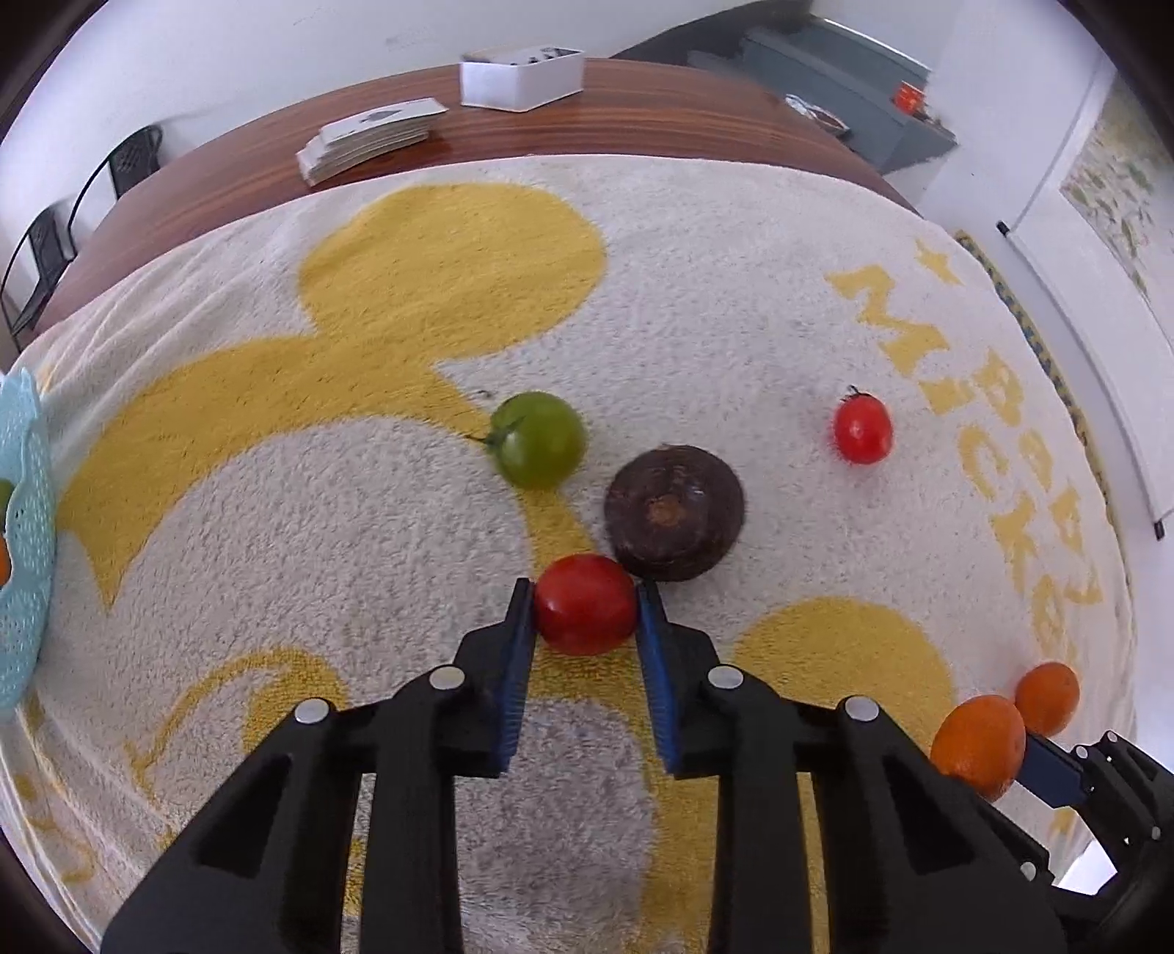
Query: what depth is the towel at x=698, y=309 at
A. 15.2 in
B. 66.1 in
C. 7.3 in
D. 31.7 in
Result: C
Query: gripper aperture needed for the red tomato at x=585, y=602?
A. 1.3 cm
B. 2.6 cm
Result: B
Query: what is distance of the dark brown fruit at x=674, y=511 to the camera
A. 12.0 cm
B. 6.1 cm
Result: A
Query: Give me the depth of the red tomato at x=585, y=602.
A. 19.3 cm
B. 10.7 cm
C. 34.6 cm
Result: B
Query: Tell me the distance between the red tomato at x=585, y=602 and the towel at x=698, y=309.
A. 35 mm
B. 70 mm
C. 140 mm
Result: C
